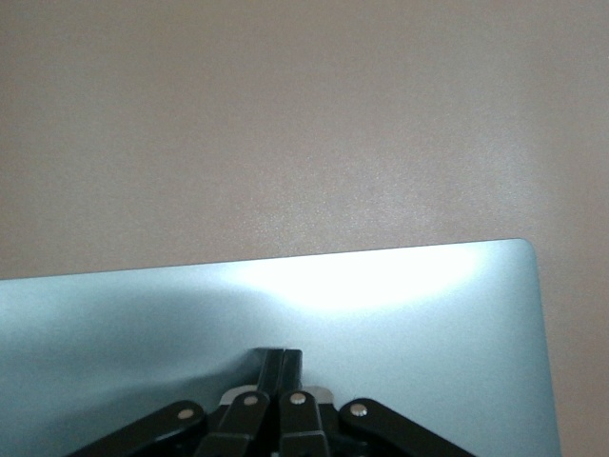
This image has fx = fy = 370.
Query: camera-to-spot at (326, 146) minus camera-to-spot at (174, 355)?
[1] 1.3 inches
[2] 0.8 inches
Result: [1] 1.3 inches
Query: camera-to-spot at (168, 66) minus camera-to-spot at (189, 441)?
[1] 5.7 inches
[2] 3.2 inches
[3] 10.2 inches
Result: [2] 3.2 inches
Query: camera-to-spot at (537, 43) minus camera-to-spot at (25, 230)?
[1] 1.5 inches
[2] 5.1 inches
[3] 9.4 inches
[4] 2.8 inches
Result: [4] 2.8 inches
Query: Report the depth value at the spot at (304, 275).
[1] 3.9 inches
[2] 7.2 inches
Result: [2] 7.2 inches
